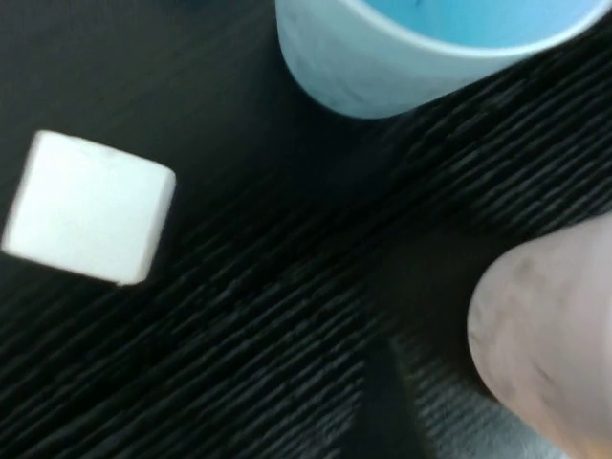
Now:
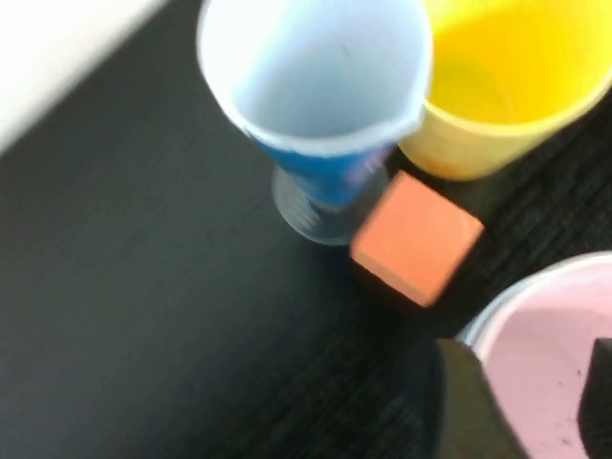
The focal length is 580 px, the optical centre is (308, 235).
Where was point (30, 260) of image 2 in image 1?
out of view
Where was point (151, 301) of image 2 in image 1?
out of view
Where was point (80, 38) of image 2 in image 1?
out of view
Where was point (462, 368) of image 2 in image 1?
on the gripper
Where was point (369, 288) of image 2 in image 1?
out of view
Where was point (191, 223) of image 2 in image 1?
out of view
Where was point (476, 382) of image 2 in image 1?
on the gripper
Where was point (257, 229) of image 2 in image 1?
out of view
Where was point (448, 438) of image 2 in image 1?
on the gripper
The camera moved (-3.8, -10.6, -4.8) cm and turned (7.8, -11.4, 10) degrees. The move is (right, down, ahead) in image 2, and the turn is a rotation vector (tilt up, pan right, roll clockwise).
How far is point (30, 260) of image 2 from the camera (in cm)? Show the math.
Same point in image 1: out of view, so can't triangulate
Estimated depth ≈ 29.6 cm
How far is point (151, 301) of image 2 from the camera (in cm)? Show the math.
Same point in image 1: out of view, so can't triangulate
Estimated depth ≈ 28.6 cm
